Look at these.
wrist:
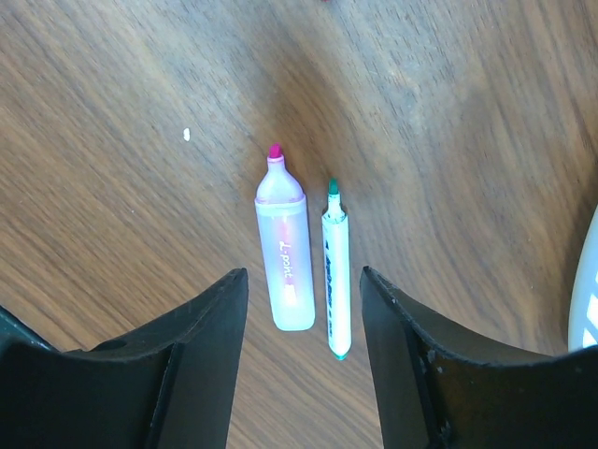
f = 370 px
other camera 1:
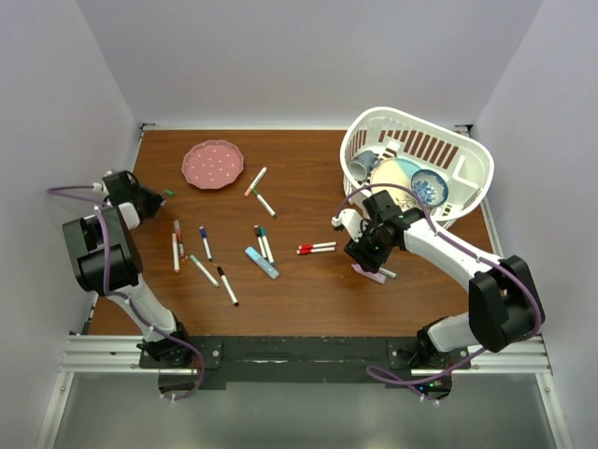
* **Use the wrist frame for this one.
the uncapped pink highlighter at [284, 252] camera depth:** 17.9 centimetres.
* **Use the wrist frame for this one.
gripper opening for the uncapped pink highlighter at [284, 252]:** 2.4 centimetres.
